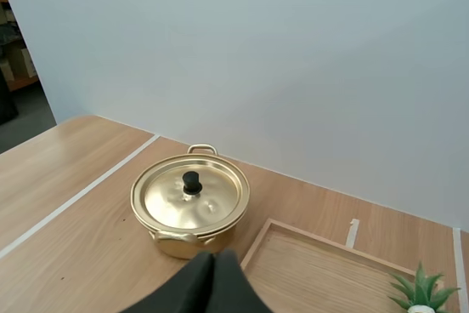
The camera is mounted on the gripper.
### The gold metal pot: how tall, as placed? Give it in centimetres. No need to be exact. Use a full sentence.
As it sits, the gold metal pot is 10 centimetres tall.

